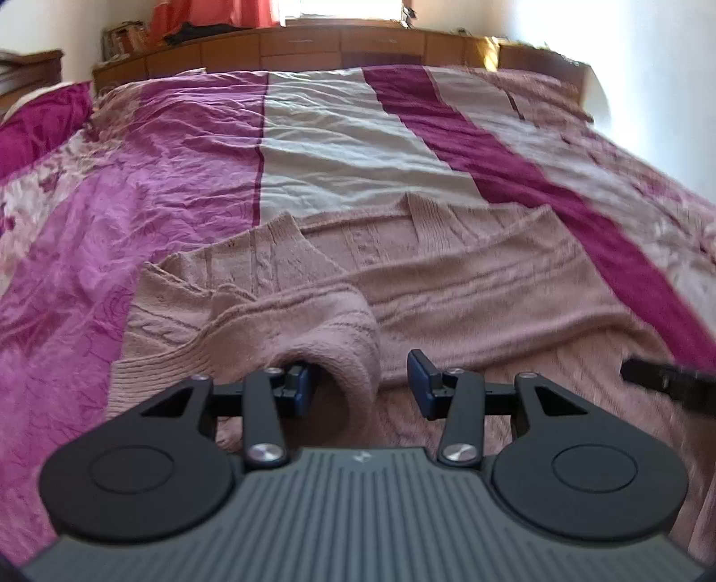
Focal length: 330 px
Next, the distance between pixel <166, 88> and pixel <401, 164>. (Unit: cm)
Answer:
Just about 85.5cm.
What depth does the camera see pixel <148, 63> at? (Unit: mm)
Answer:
Roughly 1514mm from the viewpoint.
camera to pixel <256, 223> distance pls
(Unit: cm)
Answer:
Somewhere near 37.6cm.
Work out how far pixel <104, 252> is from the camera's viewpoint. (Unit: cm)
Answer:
Roughly 32.3cm.
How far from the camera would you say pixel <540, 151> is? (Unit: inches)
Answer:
22.9in.
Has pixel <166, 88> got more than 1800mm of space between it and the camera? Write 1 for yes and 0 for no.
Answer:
0
